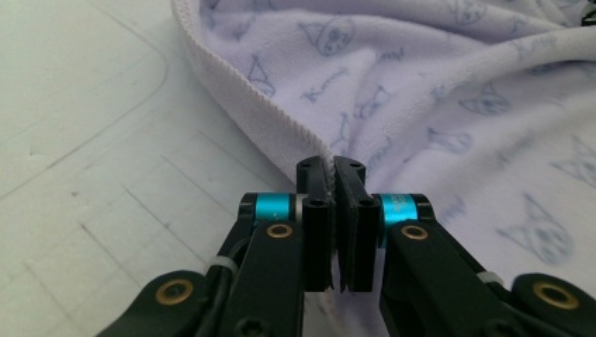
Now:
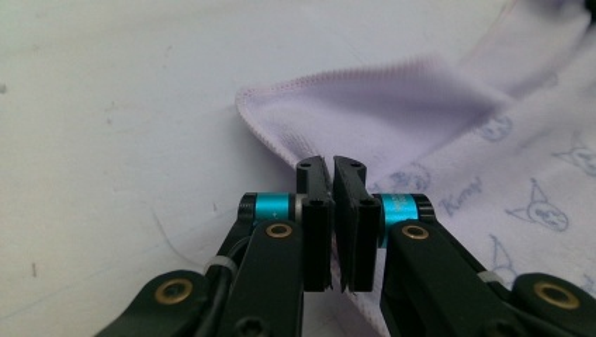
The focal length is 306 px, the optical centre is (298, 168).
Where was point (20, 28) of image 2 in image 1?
out of view
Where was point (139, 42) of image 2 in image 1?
out of view
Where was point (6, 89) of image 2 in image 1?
out of view
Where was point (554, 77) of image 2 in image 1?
out of view
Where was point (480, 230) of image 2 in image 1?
[208, 138]
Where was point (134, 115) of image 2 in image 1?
out of view
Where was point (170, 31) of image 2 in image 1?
out of view
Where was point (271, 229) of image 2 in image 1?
on the gripper
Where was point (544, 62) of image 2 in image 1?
out of view
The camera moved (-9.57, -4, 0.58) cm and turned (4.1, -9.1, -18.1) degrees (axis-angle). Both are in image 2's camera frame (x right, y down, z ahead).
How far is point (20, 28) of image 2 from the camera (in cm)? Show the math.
Same point in image 1: out of view, so can't triangulate
Estimated depth ≈ 17.7 cm
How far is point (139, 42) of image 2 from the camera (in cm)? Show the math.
Same point in image 1: out of view, so can't triangulate
Estimated depth ≈ 18.3 cm
